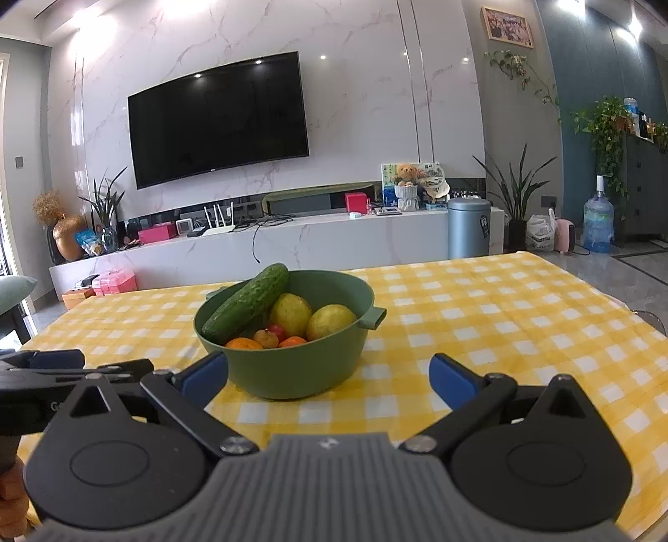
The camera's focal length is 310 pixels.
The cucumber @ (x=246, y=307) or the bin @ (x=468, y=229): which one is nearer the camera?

The cucumber.

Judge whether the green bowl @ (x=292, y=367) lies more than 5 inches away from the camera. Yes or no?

Yes.

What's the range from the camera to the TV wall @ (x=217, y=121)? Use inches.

65.5 inches.

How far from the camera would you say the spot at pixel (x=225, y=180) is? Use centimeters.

188.1 centimeters.

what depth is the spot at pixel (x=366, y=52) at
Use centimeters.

159.9 centimeters.

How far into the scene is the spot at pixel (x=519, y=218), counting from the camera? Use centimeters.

178.9 centimeters.

